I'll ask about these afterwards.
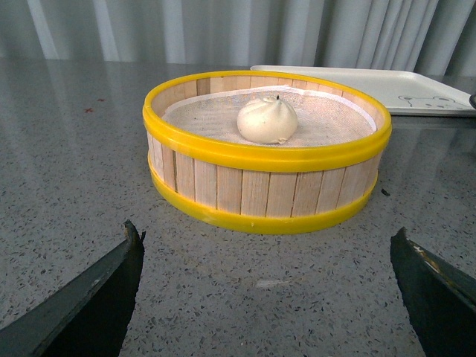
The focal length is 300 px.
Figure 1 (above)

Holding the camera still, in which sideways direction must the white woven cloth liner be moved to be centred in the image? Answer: left
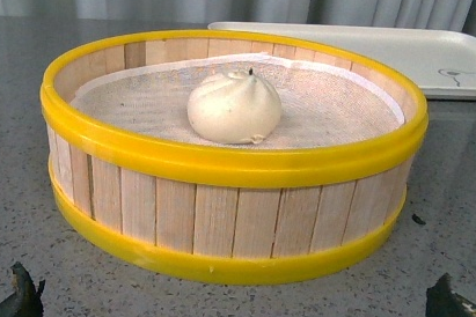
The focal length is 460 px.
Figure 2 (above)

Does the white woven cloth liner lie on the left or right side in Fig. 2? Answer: right
